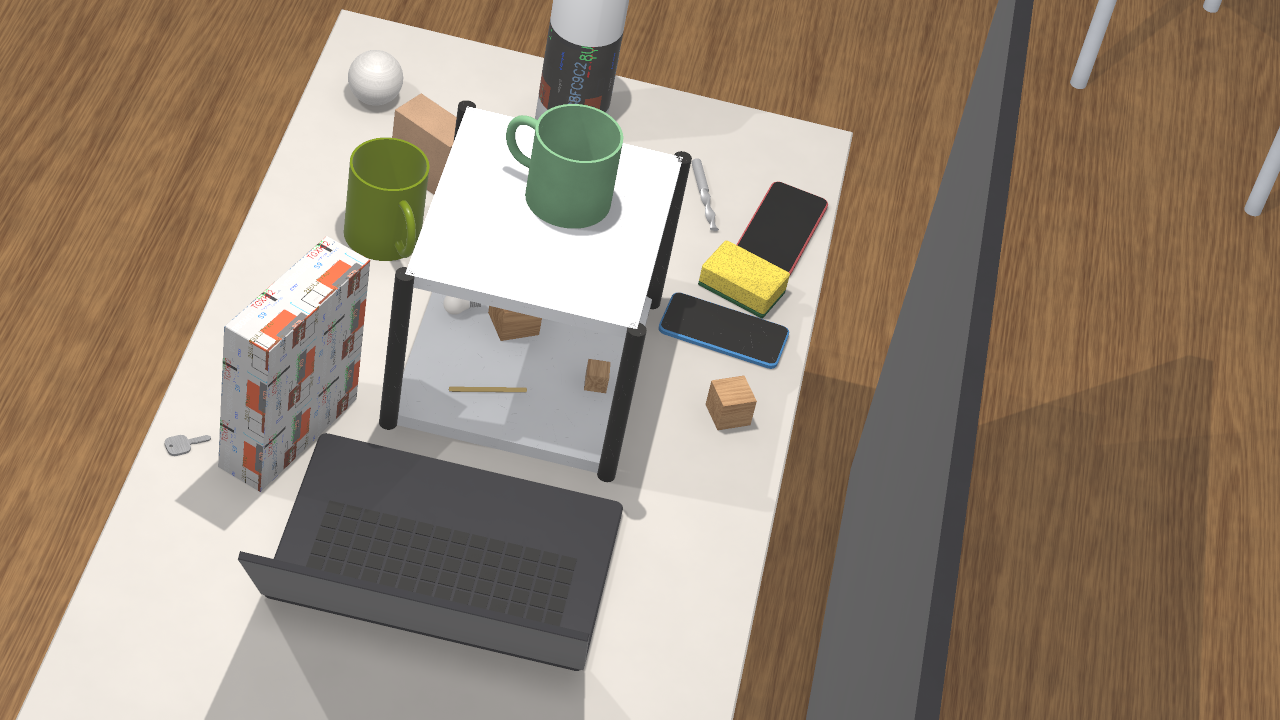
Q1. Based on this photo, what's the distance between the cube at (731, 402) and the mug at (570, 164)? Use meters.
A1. About 0.35 meters apart.

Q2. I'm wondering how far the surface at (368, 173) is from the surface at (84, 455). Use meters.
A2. About 0.76 meters, straight-line.

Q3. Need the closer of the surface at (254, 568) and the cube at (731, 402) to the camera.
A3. The surface at (254, 568) is in front.

